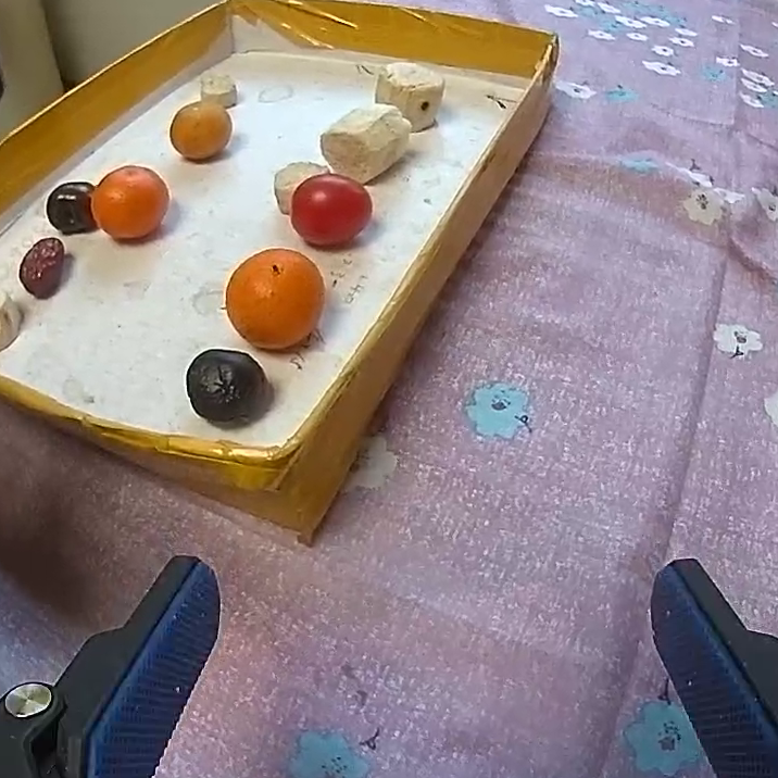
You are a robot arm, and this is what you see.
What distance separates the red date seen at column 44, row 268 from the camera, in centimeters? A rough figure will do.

25 centimeters.

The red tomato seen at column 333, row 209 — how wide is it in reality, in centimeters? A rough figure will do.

3 centimeters.

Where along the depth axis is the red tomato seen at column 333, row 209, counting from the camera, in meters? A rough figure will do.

0.26 meters.

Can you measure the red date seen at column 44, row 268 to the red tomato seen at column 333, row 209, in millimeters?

127 millimeters.

